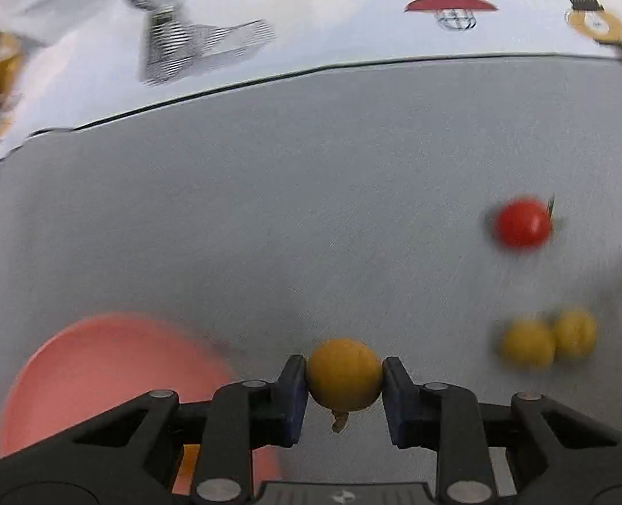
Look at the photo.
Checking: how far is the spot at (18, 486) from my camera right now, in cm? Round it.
5 cm

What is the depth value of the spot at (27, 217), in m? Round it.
0.30 m

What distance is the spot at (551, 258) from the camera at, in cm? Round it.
22 cm

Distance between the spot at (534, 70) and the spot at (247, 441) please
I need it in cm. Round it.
31 cm

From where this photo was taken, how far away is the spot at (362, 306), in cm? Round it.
23 cm

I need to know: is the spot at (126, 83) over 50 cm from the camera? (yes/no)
no

